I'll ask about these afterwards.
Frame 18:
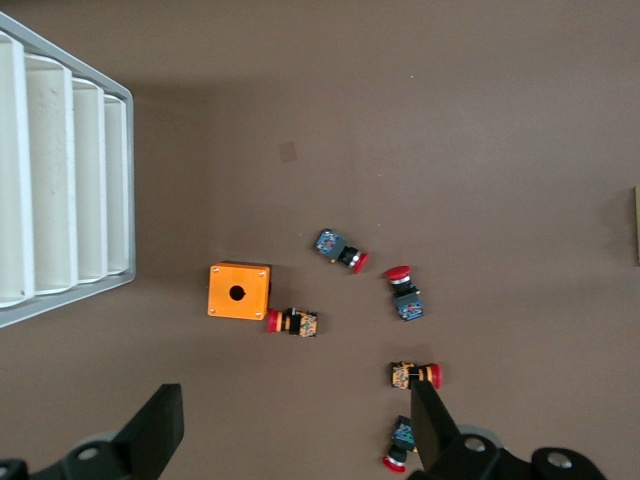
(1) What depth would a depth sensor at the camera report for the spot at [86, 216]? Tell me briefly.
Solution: It's 484 millimetres away.
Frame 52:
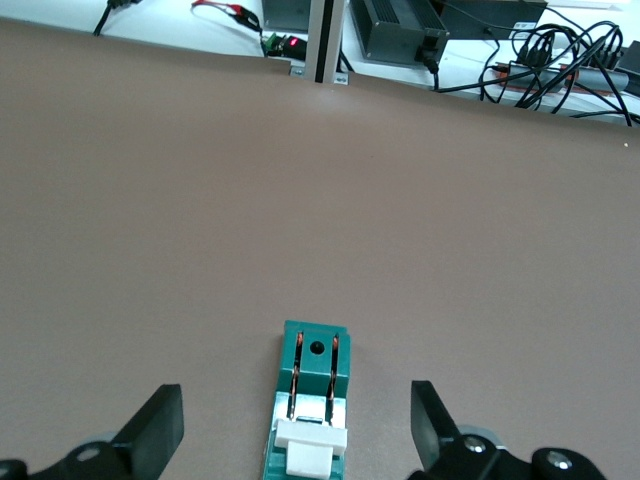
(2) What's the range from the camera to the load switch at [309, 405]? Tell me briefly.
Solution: 220 millimetres from the camera.
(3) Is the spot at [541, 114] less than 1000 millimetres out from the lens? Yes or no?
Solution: yes
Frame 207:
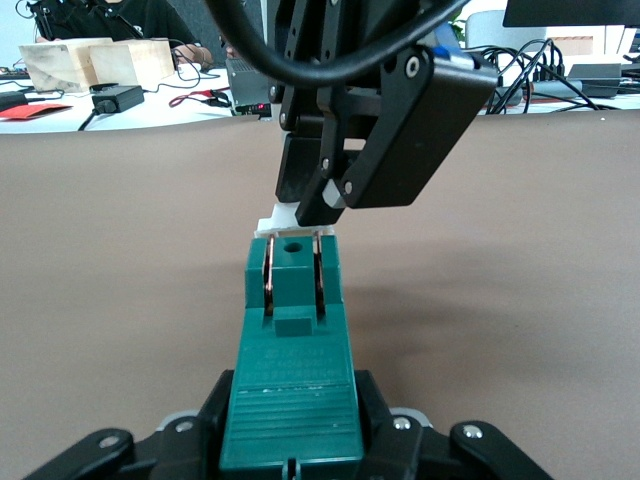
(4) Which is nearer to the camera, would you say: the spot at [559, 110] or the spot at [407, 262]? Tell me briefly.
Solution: That's the spot at [407, 262].
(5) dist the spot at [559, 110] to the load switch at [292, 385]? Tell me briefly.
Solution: That's roughly 640 millimetres.
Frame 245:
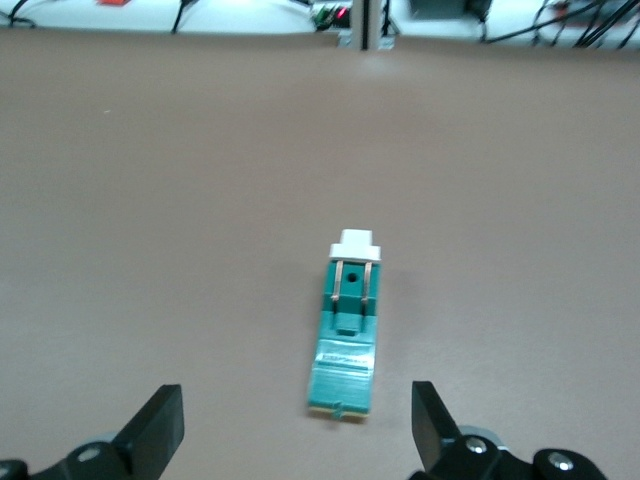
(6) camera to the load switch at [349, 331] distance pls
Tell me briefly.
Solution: Close to 282 millimetres.
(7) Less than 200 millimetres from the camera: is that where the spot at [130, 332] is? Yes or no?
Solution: no
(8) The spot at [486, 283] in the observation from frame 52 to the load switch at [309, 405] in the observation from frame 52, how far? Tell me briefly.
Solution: About 200 millimetres, straight-line.
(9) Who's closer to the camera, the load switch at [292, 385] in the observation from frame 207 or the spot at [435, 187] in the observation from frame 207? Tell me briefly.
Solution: The load switch at [292, 385] in the observation from frame 207 is nearer.
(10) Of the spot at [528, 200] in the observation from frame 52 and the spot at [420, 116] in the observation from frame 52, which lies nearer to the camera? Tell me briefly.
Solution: Going with the spot at [528, 200] in the observation from frame 52.
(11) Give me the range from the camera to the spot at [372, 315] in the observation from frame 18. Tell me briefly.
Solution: It's about 604 millimetres away.
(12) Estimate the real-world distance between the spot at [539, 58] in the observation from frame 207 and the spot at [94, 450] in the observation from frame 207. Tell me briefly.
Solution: About 747 millimetres.
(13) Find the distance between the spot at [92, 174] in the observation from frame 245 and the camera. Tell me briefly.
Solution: Depth: 438 millimetres.
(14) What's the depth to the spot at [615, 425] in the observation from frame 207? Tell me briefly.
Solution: The spot at [615, 425] in the observation from frame 207 sits about 146 millimetres away.
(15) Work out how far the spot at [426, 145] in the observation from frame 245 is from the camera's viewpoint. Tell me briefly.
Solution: About 436 millimetres.
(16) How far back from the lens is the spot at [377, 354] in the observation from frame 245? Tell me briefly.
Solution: Its depth is about 308 millimetres.
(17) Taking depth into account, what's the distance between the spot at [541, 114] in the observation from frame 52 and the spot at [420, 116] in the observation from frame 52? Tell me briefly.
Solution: It's about 191 millimetres.
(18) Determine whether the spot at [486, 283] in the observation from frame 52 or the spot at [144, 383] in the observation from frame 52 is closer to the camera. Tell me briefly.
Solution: Pretty sure it's the spot at [144, 383] in the observation from frame 52.
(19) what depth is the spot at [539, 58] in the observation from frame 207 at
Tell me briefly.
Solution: It's roughly 618 millimetres from the lens.
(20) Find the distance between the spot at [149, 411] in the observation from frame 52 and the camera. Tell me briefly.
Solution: Approximately 126 millimetres.
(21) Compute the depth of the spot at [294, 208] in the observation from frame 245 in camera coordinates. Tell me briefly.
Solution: 395 millimetres.
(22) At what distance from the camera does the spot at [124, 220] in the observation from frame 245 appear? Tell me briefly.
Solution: The depth is 398 millimetres.
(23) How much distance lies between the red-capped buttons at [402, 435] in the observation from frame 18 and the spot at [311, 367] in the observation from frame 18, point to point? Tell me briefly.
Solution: I'd say 174 millimetres.
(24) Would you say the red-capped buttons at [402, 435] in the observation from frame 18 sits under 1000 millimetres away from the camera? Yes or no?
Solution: yes
